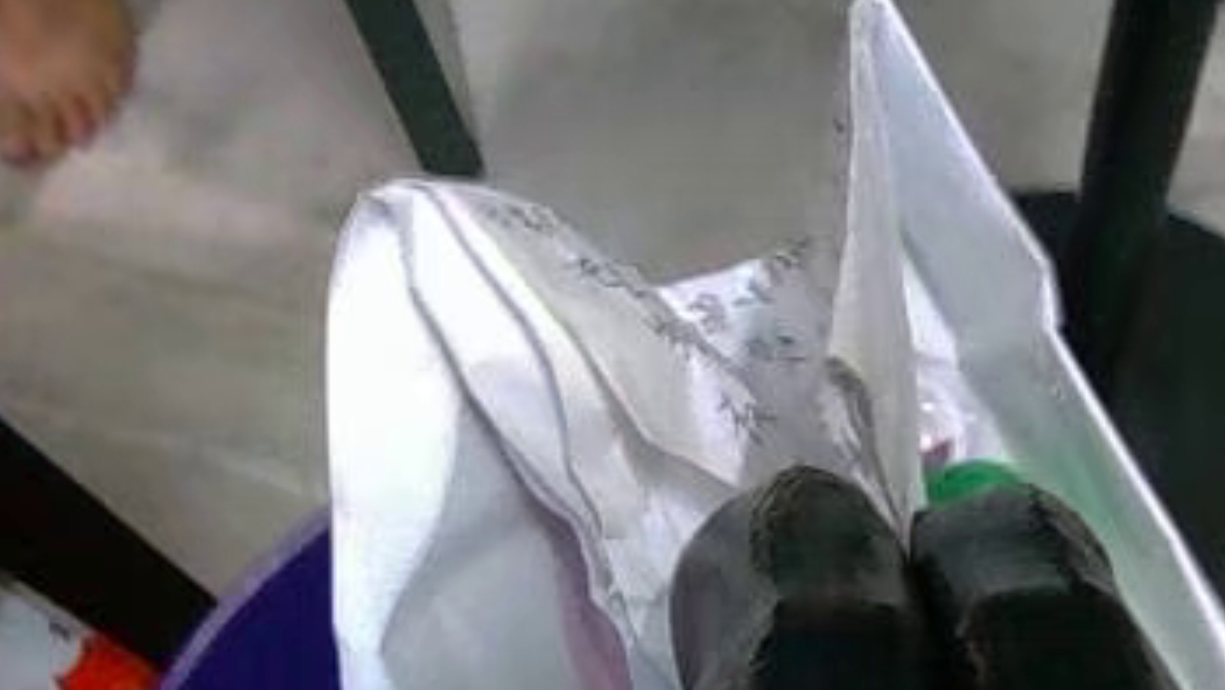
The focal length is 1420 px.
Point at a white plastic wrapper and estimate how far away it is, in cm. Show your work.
Position in the image: (547, 415)
Opposite edges: (336, 608), (1075, 369)
Apparent span = √((1075 − 336)² + (608 − 369)²) = 777 px
Actual span ≈ 7.1 cm
Distance = focal length × actual span ÷ apparent span = 1420 × 7.1 ÷ 777 = 13.0 cm
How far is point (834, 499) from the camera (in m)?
0.098
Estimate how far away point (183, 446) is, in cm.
80.8
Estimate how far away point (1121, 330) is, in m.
0.663
